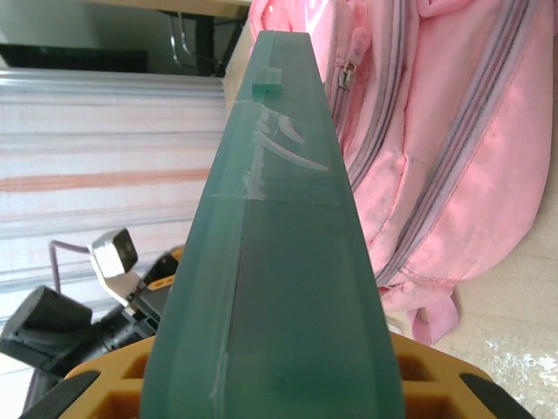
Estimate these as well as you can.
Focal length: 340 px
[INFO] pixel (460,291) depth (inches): 11.4
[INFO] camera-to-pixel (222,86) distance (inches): 36.4
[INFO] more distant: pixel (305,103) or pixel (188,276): pixel (305,103)
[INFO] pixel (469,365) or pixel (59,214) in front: pixel (469,365)
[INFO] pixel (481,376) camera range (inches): 2.4
